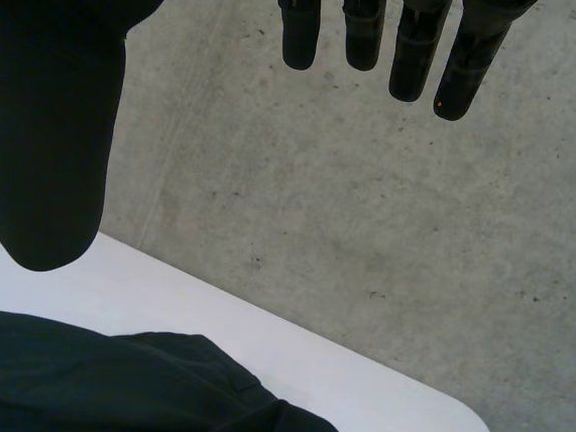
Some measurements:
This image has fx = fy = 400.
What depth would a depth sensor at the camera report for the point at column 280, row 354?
0.587 meters or so.
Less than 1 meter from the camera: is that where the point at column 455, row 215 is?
yes
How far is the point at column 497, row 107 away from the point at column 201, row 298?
The distance is about 0.545 meters.
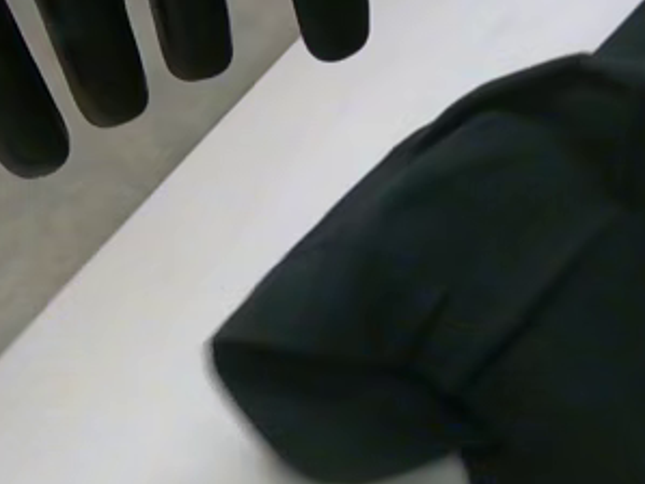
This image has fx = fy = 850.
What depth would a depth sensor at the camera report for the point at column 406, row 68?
0.533 meters or so.
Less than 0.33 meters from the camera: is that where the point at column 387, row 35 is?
no
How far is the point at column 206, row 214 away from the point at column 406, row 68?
The distance is about 0.157 meters.
